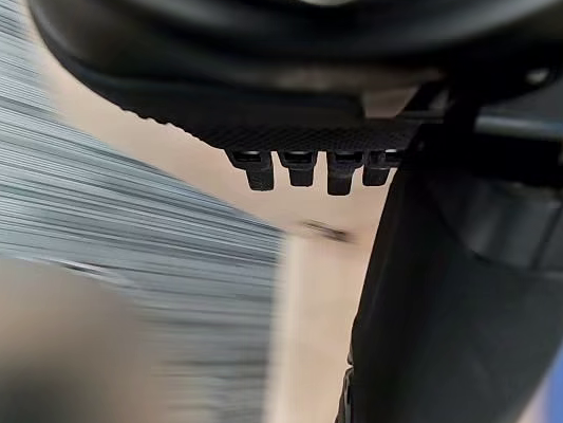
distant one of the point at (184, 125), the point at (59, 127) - The point at (59, 127).
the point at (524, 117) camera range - 4.3 cm.
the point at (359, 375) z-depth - 6.3 cm.
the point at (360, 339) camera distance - 6.3 cm.
